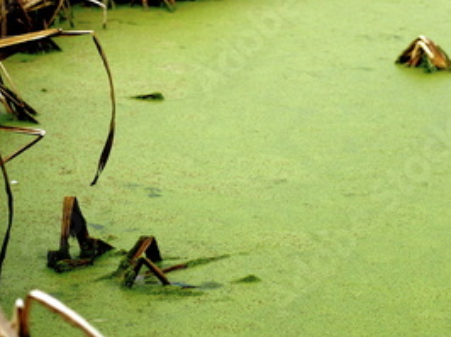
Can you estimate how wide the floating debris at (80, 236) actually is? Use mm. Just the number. 145
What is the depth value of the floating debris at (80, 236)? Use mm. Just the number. 4124
